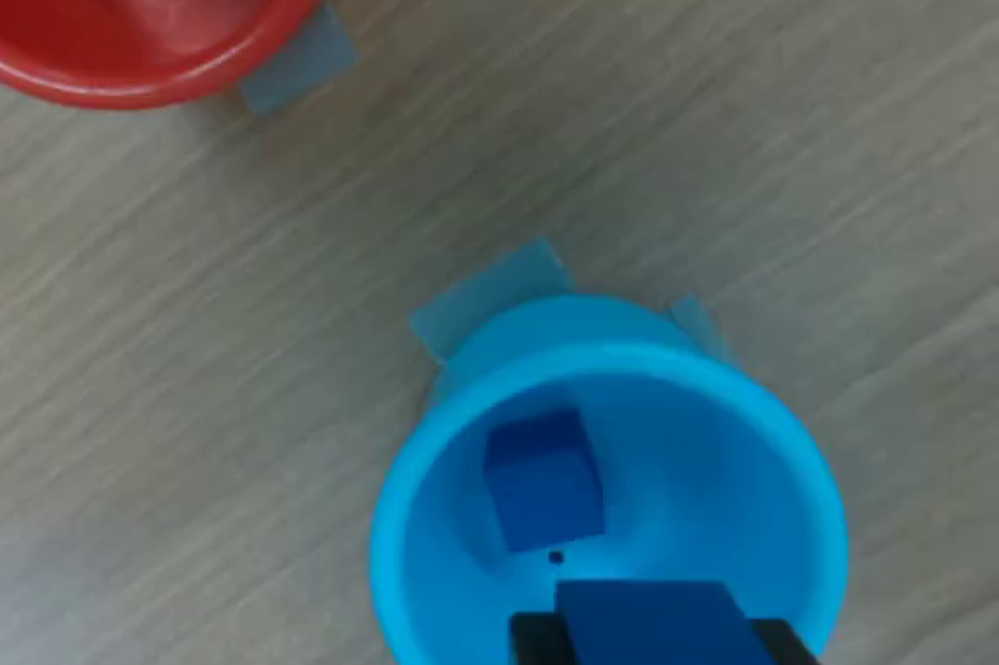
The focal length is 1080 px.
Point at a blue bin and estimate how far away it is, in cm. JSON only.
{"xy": [718, 485], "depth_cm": 28.1}
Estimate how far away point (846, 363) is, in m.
0.292
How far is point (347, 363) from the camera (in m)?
0.298
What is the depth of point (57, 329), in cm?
29.9
